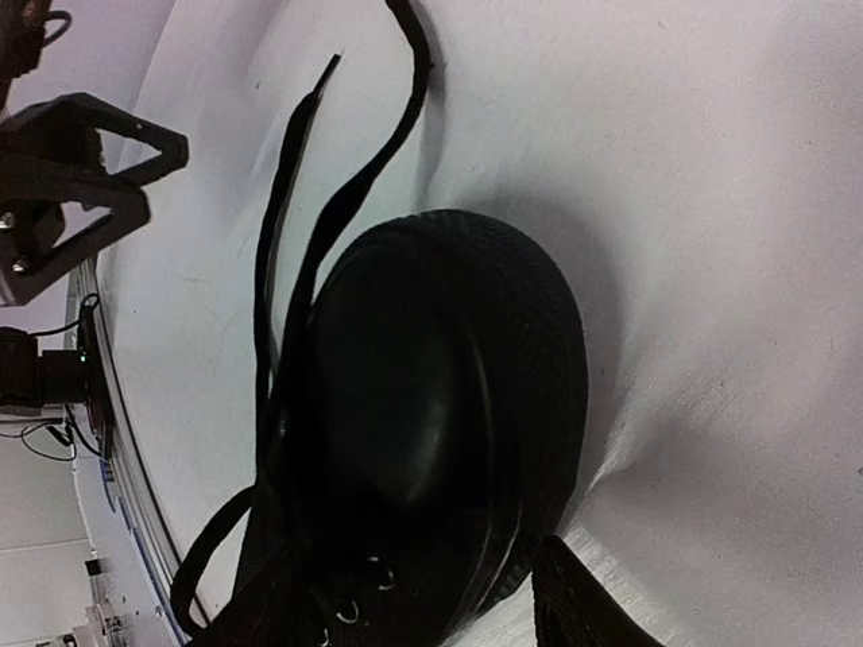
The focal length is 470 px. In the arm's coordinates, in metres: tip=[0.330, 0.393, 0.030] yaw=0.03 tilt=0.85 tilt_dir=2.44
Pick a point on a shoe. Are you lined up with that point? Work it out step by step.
Shoe: at (424, 405)
Where the gripper would land if lowered vertically: (431, 556)
Gap right in the image ≈ 0.007 m
Gap up in the image ≈ 0.036 m
Image right, in the arm's axes = (cos(yaw), sin(yaw)) = (cos(0.03), sin(0.03)) = (1.000, 0.030)
Image up, in the arm's axes = (-sin(yaw), cos(yaw)) = (-0.030, 1.000)
Move = gap right * image right + gap up * image up = 0.007 * (1.000, 0.030) + 0.036 * (-0.030, 1.000) = (0.006, 0.036) m
Goal = tip + move = (0.330, 0.393) + (0.006, 0.036) = (0.336, 0.429) m
Distance to move = sqrt(0.006^2 + 0.036^2) = 0.036 m
Lined up (within 0.02 m)? 0.036 >= 0.02, so no
